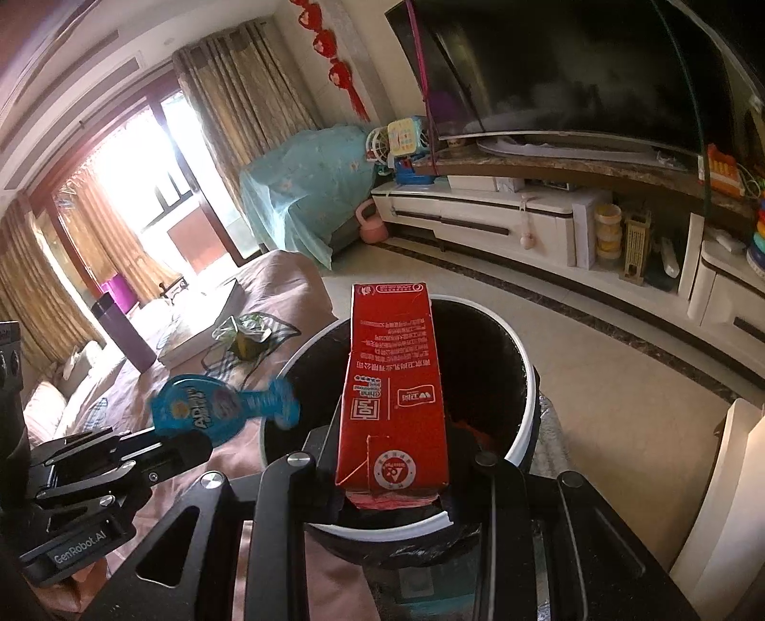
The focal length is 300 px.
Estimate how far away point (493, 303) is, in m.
0.975
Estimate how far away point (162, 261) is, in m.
2.850
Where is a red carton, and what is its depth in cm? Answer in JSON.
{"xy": [394, 397], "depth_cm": 9.1}
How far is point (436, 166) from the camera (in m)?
1.025
